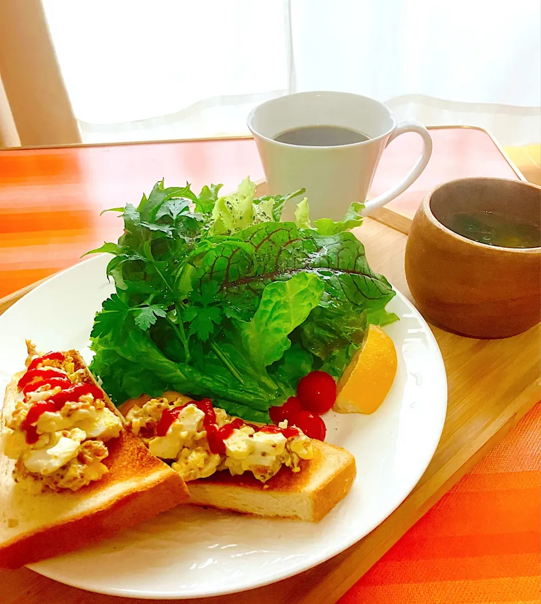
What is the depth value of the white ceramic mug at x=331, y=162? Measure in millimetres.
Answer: ~514 mm.
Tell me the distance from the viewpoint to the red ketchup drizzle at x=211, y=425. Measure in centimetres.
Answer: ~38.3 cm.
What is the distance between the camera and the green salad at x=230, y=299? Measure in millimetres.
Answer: ~446 mm.
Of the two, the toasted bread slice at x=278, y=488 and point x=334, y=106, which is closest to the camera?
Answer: The toasted bread slice at x=278, y=488.
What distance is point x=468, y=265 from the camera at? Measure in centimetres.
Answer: ~45.3 cm.
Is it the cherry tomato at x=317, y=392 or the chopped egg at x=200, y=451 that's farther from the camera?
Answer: The cherry tomato.
